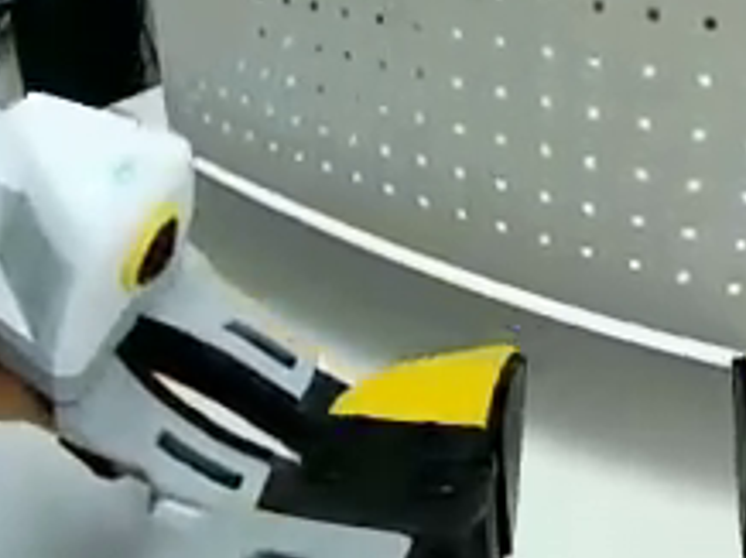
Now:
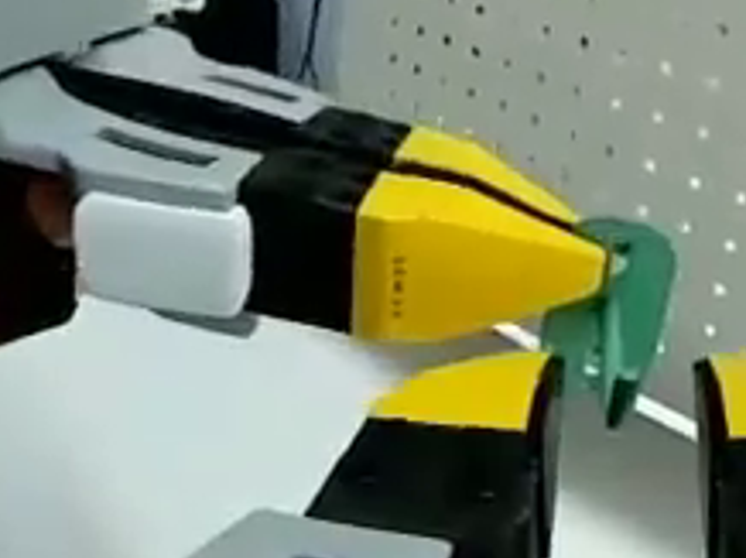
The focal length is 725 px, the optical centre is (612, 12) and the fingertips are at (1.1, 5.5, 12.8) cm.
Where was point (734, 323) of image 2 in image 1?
[609, 241]
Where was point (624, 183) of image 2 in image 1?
[478, 114]
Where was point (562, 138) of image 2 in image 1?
[410, 78]
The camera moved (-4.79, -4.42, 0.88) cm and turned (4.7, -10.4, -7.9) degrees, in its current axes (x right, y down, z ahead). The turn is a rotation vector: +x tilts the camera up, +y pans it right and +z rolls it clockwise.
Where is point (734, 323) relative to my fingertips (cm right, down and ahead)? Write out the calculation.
Match in image 1: (609, 241)
Lens distortion: too large to triangulate
Depth: about 33.8 cm
Right of the camera: about 6.1 cm
Down from the camera: about 15.7 cm
From the fingertips = (right, down, depth) - fingertips = (6.1, 15.7, 33.8) - (1.1, 5.5, 12.8) = (5.0, 10.2, 21.0) cm
Between the fingers? no
